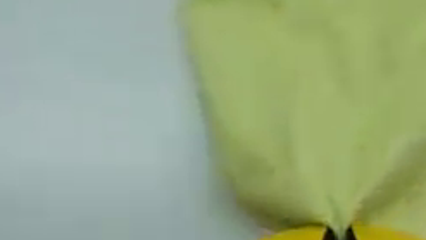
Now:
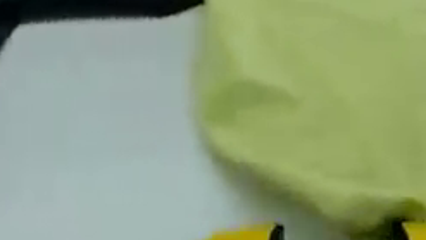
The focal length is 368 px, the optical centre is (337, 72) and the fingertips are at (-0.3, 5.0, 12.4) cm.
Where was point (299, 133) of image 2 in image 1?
[274, 34]
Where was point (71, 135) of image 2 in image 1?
[74, 16]
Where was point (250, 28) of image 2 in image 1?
out of view
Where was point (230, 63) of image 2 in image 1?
out of view
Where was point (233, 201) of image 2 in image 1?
[197, 91]
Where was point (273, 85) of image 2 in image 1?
out of view
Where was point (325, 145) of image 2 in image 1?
[296, 48]
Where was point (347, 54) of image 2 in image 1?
out of view
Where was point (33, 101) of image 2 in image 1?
out of view
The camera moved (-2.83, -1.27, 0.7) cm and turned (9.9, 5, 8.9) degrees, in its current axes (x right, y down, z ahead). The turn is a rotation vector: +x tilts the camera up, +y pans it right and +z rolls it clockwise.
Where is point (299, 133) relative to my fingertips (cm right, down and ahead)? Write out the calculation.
In image 1: (274, 34)
Lens distortion: small
Without the rotation = (274, 34) rotated by (-9.9, -5, -8.9) degrees = (240, 110)
Disparity in x = 240 − 299 = -59 px
Pixels from centre = 240 − 337 = -97 px
Depth = (focal length × move right − pixels from centre × move ahead) ÷ disparity = (368 × (-2.83) − (-97) × 0.7) ÷ (-59) = (-1041.44 − (-67.9)) ÷ (-59) = -973.54 ÷ (-59) = 16.5 cm
Right of the camera = (x − centre x) × depth ÷ focal length = (299 − 337) × 16.5 ÷ 368 = -1.7 cm
Down from the camera = (y − centre y) × depth ÷ focal length = (133 − 72) × 16.5 ÷ 368 = 2.7 cm
Offset = (right, down, depth) − fingertips = (-1.7, 2.7, 16.5) − (-0.3, 5.0, 12.4) = (-1.4, -2.3, 4.1) cm
Would the fingertips close on that exact spot? no
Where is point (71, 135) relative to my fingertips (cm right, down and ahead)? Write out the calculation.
In image 1: (74, 16)
Lens distortion: too large to triangulate
Estimated depth ≈ 13.9 cm
Right of the camera ≈ -12.6 cm
Down from the camera ≈ 3.0 cm
Offset = (right, down, depth) − fingertips = (-12.6, 3.0, 13.9) − (-0.3, 5.0, 12.4) = (-12.3, -2.0, 1.5) cm
Would the fingertips close on that exact spot? no
